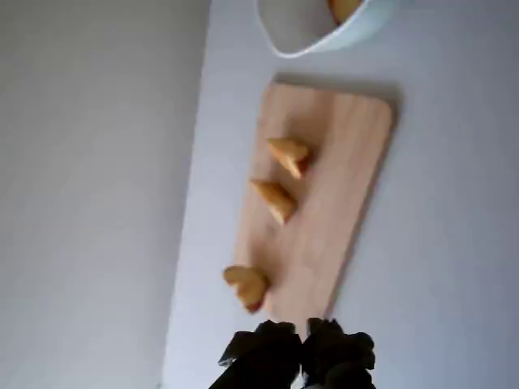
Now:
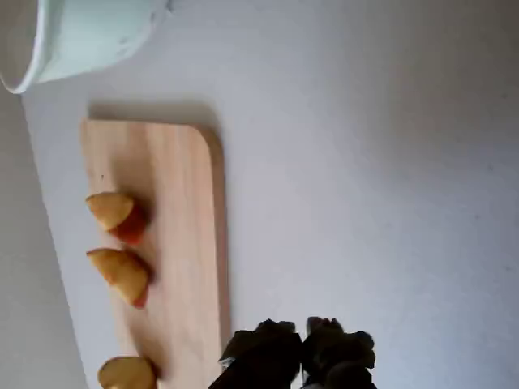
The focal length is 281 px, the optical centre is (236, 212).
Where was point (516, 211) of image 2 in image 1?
out of view
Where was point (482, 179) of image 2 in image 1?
out of view
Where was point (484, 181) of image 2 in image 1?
out of view
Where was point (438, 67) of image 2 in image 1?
out of view
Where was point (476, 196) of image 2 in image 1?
out of view
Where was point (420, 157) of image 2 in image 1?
out of view
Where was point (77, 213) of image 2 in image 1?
[228, 156]
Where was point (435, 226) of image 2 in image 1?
out of view
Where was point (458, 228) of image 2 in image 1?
out of view
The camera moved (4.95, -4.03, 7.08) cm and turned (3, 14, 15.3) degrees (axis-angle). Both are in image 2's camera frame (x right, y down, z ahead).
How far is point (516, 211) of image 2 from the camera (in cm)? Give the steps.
Match in image 1: out of view, so can't triangulate
Estimated depth ≈ 8.0 cm
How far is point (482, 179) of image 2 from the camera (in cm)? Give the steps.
Match in image 1: out of view, so can't triangulate
Estimated depth ≈ 8.4 cm
